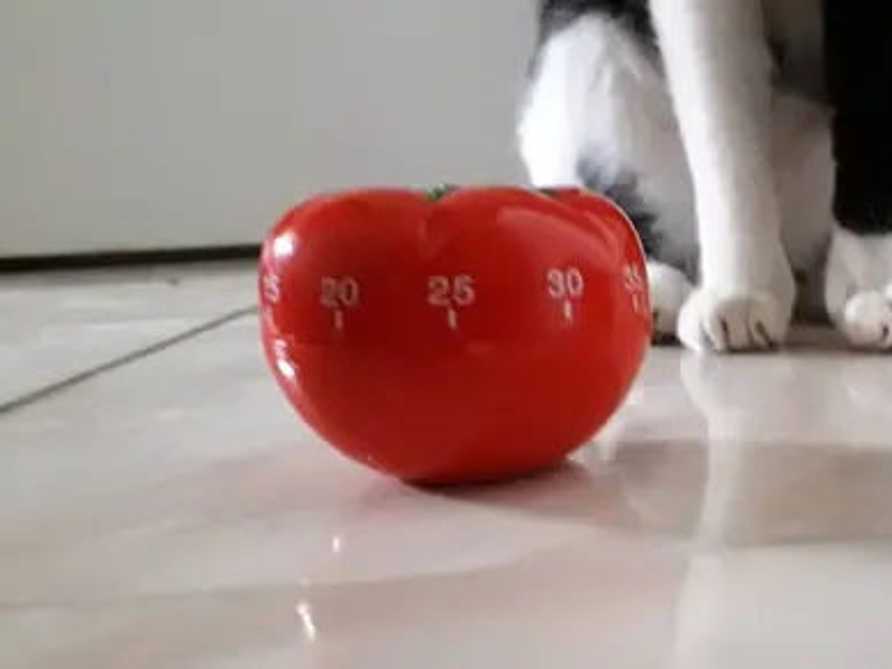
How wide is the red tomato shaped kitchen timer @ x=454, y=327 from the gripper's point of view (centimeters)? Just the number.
6.9

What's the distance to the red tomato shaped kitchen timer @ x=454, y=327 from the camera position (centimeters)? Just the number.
42.3

